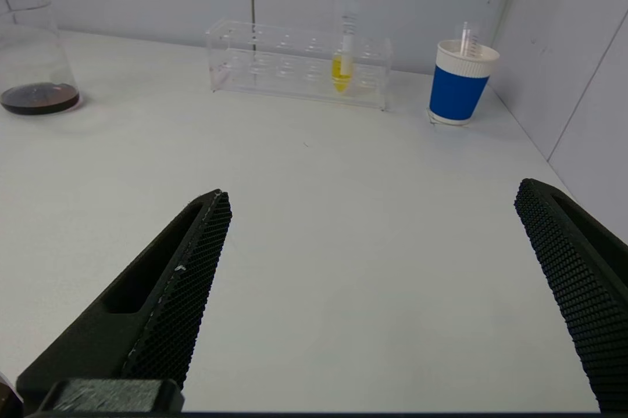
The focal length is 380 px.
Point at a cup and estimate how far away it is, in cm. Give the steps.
Position in the image: (463, 71)
Edge pixels: (451, 124), (467, 54)
Apparent size = √((467 - 451)² + (124 - 54)²) = 72 px
Real size ≈ 9.0 cm
Depth = focal length · real size / apparent size = 380 · 9.0 / 72 = 47.5 cm
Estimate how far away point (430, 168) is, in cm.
41.5
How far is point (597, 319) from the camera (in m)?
0.084
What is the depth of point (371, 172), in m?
0.395
